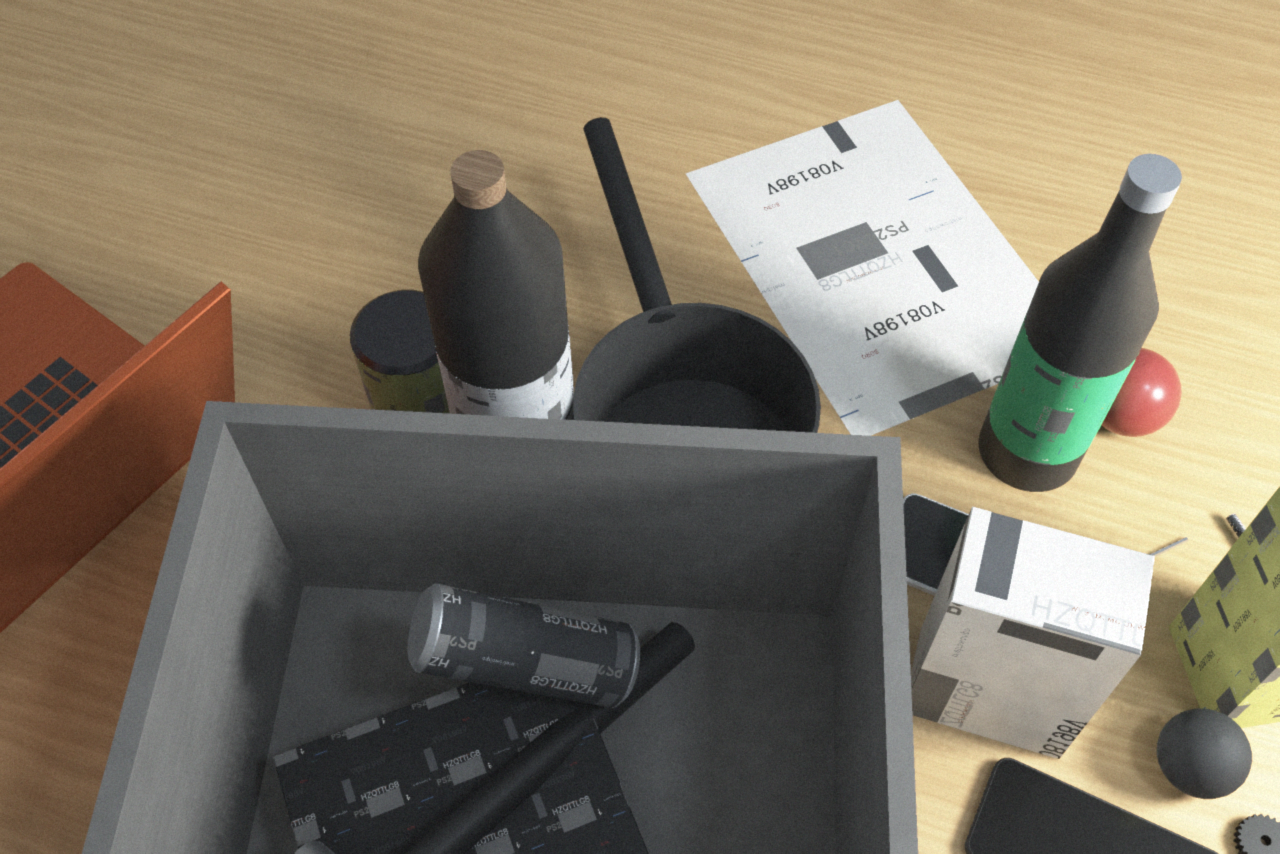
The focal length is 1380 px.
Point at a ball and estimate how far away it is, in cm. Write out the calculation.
Pixel: (1145, 397)
Opposite edges: (1129, 436), (1168, 361)
Apparent span = √((1168 − 1129)² + (436 − 361)²) = 85 px
Physical span ≈ 6.1 cm
Distance = focal length × physical span / apparent span = 1380 × 6.1 / 85 = 99.0 cm
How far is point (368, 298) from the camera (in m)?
1.11
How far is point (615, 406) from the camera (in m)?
1.05
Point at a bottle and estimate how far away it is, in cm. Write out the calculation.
Pixel: (1079, 339)
Opposite edges: (1034, 294), (1140, 348)
Apparent span = √((1140 − 1034)² + (348 − 294)²) = 119 px
Physical span ≈ 7.3 cm
Distance = focal length × physical span / apparent span = 1380 × 7.3 / 119 = 84.7 cm
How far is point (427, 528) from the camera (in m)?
0.89
